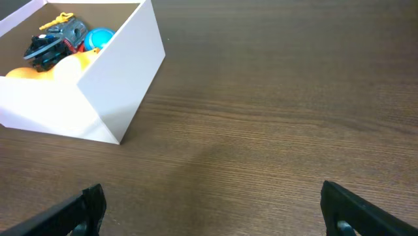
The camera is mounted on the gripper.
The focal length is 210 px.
From the lens, the box located at (99, 98) is about 22 centimeters away.
The point at (83, 16) has a depth from the camera of 34 centimeters.
The image puts the point at (31, 118) at a depth of 27 centimeters.
As for the point at (172, 121) and the point at (146, 194), the farther away is the point at (172, 121).
Of the point at (213, 48) and the point at (50, 113), the camera is farther from the point at (213, 48).
The distance from the camera to the point at (130, 39) is 27 centimeters.
The distance of the point at (130, 39) from the box located at (99, 98) is about 9 centimeters.
